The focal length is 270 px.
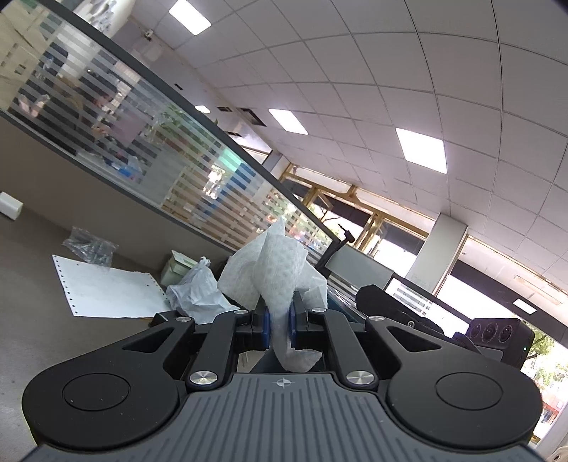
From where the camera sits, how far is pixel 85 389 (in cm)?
4.4

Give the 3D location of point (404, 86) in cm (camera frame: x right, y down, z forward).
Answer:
(100.3, -125.4, 176.2)

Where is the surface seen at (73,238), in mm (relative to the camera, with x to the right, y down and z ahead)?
(-375, 0, 366)

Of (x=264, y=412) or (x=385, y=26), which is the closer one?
(x=264, y=412)

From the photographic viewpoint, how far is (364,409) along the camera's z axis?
4.7 cm

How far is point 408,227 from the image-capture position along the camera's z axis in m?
3.93

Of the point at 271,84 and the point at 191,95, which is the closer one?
the point at 271,84

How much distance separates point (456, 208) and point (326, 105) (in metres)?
2.08

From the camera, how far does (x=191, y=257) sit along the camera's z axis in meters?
0.59

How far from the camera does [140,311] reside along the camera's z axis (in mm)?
362

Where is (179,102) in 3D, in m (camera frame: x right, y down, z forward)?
(-0.198, -0.258, 0.432)

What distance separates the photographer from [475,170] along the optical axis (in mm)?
2002

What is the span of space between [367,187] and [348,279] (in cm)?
385.0

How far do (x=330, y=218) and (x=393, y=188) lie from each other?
1.53 meters

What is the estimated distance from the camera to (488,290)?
3.34 metres

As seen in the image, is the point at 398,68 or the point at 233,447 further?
the point at 398,68

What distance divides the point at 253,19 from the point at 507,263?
4.43m

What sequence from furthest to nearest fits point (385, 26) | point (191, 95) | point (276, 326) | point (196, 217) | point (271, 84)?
point (191, 95) > point (271, 84) > point (385, 26) > point (196, 217) > point (276, 326)

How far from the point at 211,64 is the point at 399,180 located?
10.894 feet

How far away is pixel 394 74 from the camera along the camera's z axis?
172.2 cm

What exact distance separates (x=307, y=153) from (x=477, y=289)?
3843 millimetres

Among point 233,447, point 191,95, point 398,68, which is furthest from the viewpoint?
point 191,95

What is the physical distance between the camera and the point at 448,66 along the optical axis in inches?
49.71
